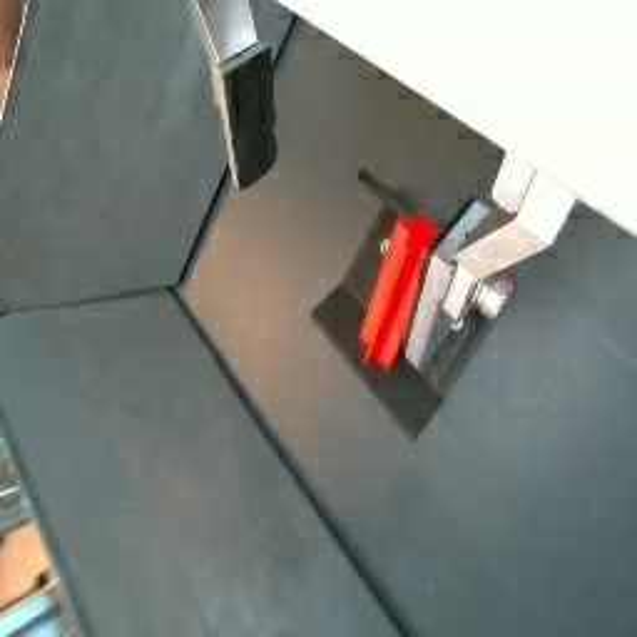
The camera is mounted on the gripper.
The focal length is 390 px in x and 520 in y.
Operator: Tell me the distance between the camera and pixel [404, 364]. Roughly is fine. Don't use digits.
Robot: thirteen inches
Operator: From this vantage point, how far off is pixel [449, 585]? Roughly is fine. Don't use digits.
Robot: thirteen inches
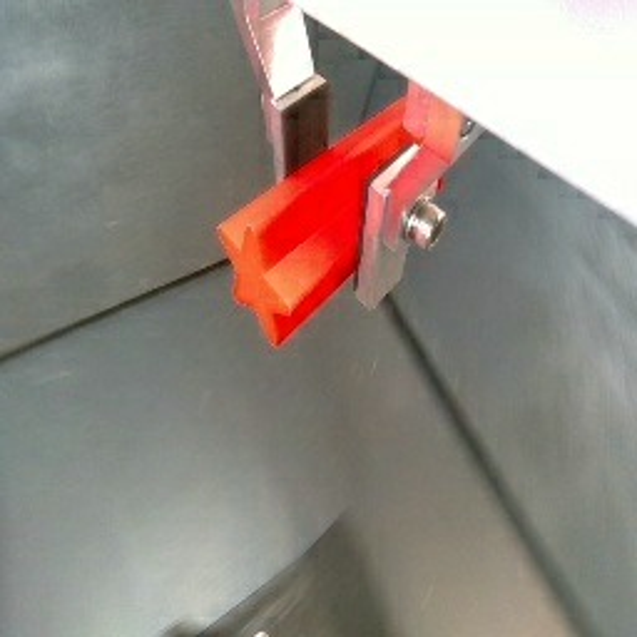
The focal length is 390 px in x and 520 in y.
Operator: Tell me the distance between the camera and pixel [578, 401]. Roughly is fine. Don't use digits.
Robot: ten inches
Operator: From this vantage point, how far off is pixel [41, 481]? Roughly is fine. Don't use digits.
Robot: eleven inches
